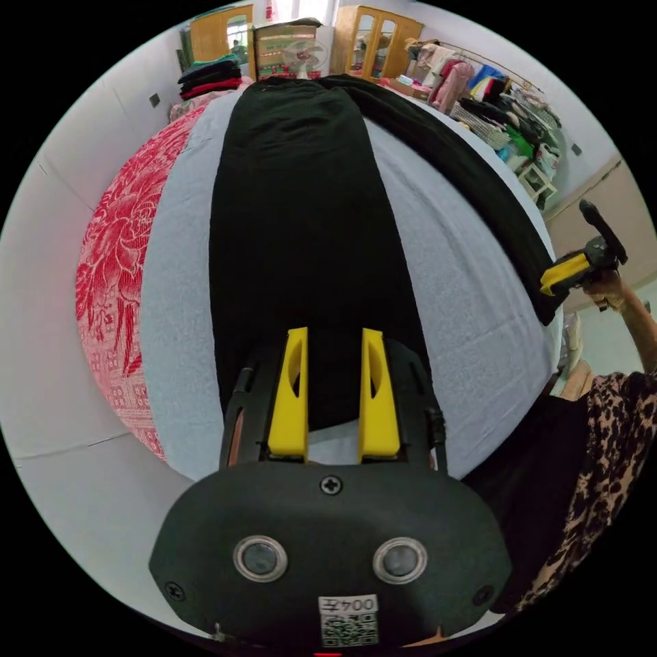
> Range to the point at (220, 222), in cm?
26.3 cm
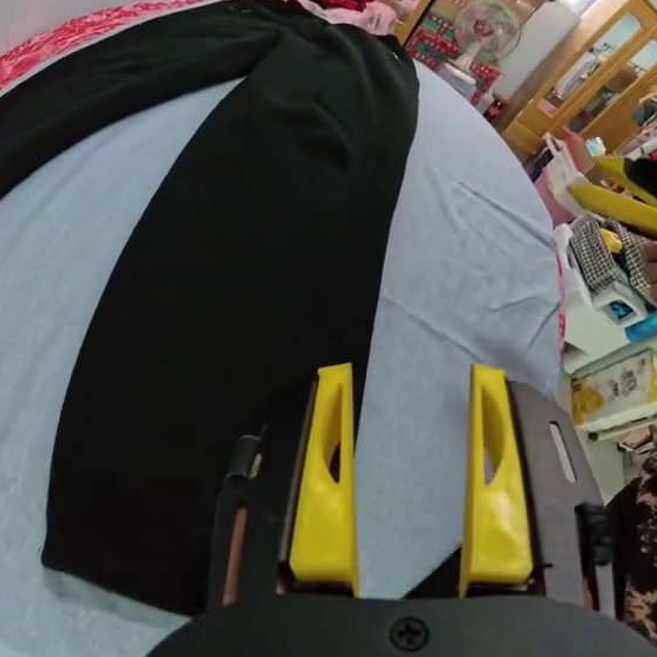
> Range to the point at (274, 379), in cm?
25.7 cm
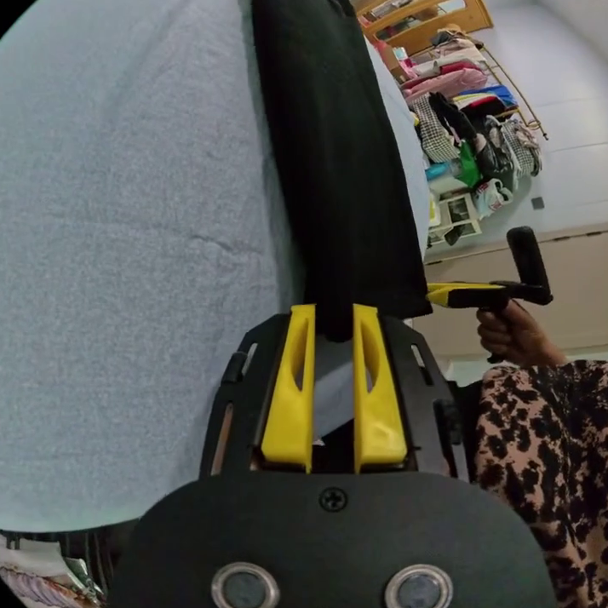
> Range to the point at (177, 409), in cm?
13.5 cm
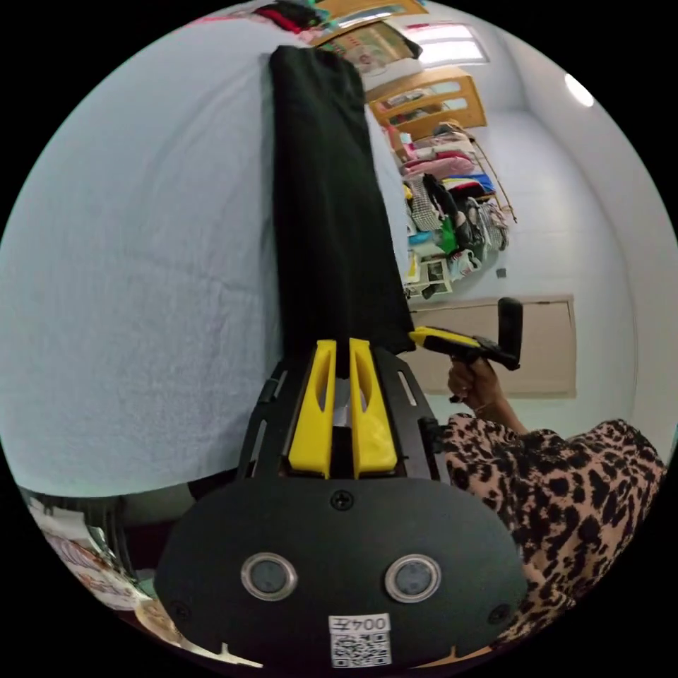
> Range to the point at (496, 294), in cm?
182.6 cm
